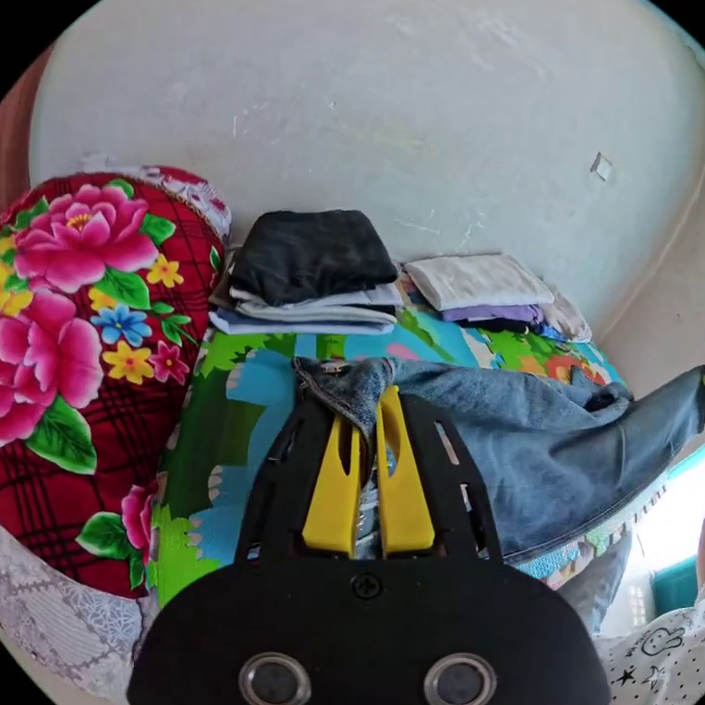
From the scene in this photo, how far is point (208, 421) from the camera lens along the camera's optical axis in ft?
1.329

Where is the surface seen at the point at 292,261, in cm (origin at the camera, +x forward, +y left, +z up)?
(58.1, 13.9, 21.1)

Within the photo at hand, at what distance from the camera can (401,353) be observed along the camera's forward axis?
2.099 ft

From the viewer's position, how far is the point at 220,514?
0.993ft

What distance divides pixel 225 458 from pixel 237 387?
0.146 m

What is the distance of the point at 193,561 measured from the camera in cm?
24.4

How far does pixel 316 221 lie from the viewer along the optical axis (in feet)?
2.340

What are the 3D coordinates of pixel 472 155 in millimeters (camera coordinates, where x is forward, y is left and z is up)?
(734, -408, 722)

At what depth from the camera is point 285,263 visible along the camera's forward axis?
569mm

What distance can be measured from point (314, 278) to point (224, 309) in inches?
8.27

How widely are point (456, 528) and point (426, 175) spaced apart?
3.369ft

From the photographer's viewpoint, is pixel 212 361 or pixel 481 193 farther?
pixel 481 193

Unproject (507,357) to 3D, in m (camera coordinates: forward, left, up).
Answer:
(0.727, -0.482, -0.005)

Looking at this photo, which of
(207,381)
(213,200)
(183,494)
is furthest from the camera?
(213,200)

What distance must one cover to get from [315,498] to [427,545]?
0.034 m

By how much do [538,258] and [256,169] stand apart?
1252mm

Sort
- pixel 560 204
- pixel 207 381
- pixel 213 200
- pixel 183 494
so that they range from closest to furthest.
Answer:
pixel 183 494, pixel 207 381, pixel 213 200, pixel 560 204

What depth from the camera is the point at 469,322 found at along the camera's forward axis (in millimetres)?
790

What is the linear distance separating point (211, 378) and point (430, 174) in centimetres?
92.5

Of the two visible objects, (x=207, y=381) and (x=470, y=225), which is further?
(x=470, y=225)

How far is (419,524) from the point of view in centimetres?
5.9

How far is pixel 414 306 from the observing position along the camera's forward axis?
0.819 meters

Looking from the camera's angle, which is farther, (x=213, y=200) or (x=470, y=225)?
(x=470, y=225)
